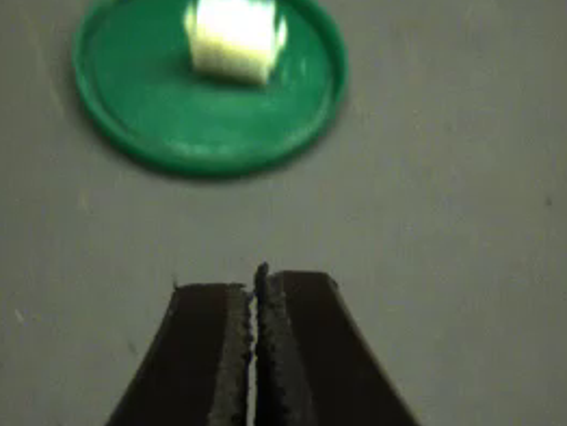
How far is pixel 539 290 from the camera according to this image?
38.5 cm

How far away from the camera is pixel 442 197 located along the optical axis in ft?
1.317

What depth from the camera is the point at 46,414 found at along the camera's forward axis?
0.337 metres

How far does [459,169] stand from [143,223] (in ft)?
0.335

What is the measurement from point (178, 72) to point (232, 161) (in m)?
0.041

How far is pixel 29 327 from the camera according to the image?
35.2 centimetres

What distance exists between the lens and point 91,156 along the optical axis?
0.390 m

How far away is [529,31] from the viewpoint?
44.9 cm

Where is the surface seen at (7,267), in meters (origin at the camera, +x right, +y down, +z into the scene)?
(-0.077, 0.015, 0.363)

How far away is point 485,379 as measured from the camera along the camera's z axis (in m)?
0.364

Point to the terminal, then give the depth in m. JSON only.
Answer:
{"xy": [230, 33], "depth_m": 0.397}

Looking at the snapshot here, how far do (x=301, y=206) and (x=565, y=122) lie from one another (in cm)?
9.8

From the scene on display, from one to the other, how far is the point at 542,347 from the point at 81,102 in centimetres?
15.6

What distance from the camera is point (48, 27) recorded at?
0.424m

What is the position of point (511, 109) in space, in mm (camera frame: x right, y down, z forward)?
(74, -34, 427)

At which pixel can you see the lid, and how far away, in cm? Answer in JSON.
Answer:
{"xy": [174, 113], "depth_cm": 39.9}
